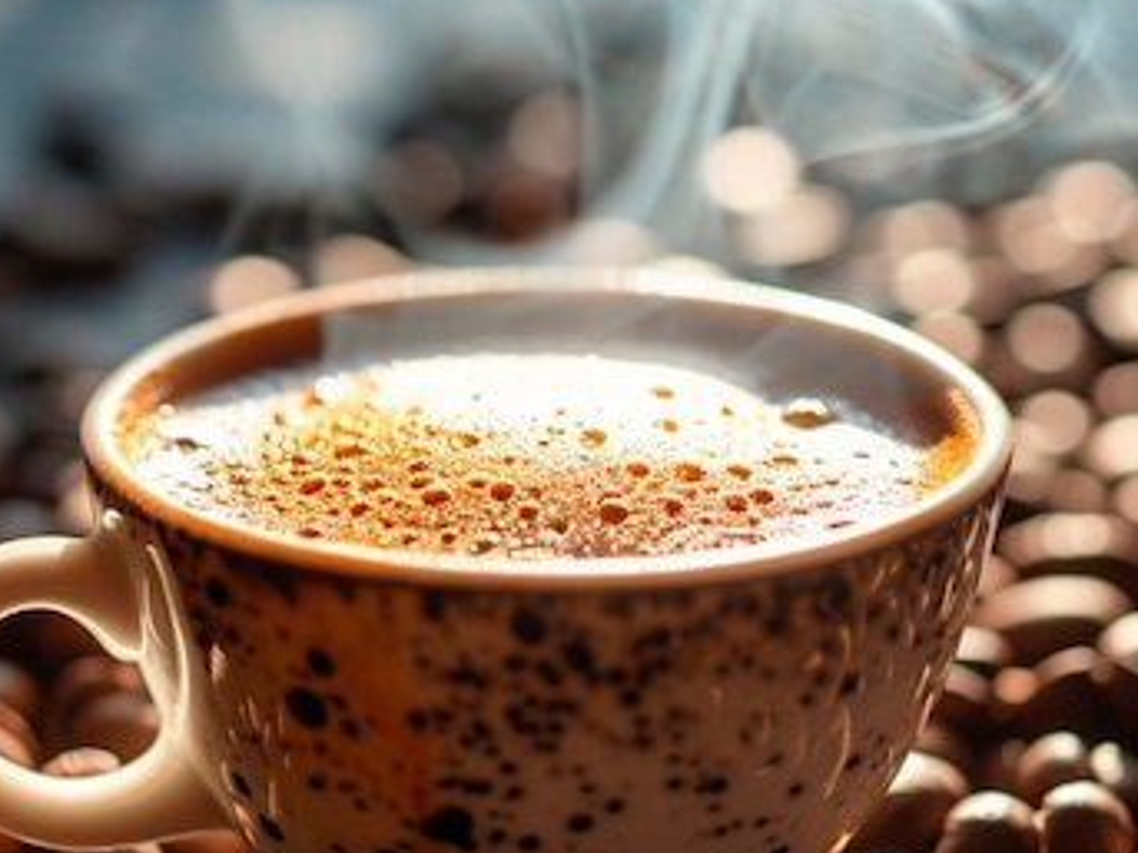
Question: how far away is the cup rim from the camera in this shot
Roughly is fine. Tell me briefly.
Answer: 24 cm.

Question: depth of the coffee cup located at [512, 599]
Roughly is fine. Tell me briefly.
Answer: It's roughly 24 cm from the lens.

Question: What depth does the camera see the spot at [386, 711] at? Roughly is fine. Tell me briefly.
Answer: About 24 cm.

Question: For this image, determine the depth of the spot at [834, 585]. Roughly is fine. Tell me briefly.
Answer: Around 24 cm.

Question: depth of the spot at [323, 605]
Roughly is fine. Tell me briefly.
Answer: Depth: 24 cm.

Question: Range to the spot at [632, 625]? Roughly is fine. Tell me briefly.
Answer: Its depth is about 24 cm.

